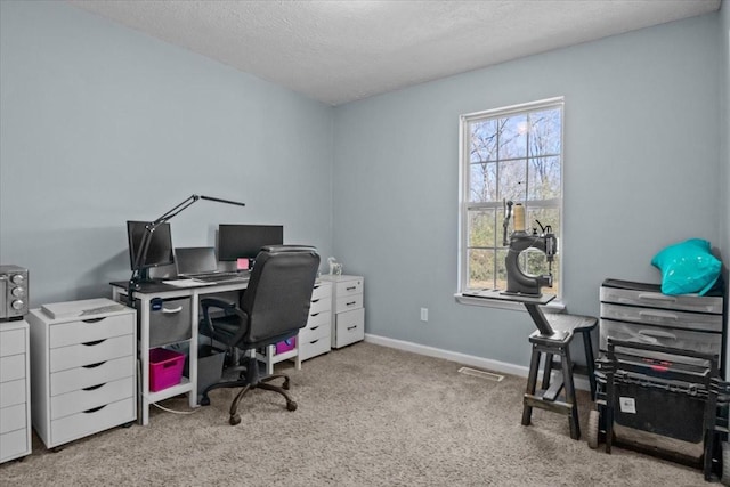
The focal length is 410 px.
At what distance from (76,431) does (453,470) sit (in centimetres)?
197

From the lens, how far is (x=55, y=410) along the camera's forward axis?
211cm

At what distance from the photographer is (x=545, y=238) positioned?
2340 millimetres

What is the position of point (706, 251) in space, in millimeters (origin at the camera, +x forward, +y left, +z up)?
(2459, -2041, -48)

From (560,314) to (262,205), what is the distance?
2679mm

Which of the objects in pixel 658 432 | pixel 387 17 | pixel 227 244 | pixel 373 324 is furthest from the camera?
pixel 373 324

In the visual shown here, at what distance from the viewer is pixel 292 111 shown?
13.4 feet

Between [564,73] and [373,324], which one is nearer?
[564,73]

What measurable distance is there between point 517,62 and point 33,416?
4053mm

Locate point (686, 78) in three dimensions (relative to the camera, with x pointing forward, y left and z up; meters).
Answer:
(2.67, -2.08, 1.07)

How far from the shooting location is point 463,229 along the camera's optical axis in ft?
12.1

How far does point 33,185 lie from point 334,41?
218 cm

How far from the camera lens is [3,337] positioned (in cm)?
196

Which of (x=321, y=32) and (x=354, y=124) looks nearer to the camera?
(x=321, y=32)

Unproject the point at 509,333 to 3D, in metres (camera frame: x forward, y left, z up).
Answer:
(3.40, -1.19, -0.74)

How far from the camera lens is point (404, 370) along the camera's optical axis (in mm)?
3439

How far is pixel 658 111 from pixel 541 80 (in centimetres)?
85

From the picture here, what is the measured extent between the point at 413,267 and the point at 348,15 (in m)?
2.22

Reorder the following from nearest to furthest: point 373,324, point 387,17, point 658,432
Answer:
point 658,432
point 387,17
point 373,324

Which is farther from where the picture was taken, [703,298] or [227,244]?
[227,244]

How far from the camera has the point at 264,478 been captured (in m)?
1.93

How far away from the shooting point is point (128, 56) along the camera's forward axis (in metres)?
2.88

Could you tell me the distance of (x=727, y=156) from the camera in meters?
2.31
